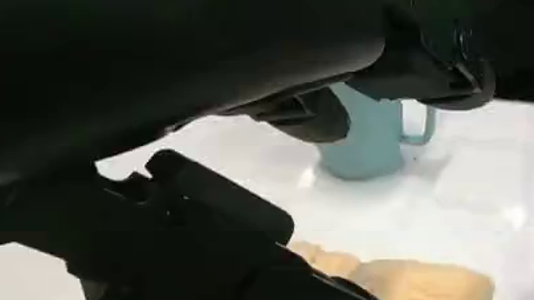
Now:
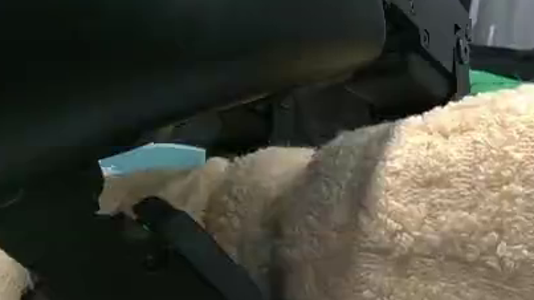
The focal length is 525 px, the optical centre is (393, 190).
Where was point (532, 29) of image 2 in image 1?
out of view
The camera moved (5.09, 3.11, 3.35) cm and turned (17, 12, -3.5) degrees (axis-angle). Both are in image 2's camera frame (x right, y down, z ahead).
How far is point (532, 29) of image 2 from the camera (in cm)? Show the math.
In image 1: out of view, so can't triangulate
Estimated depth: about 194.6 cm
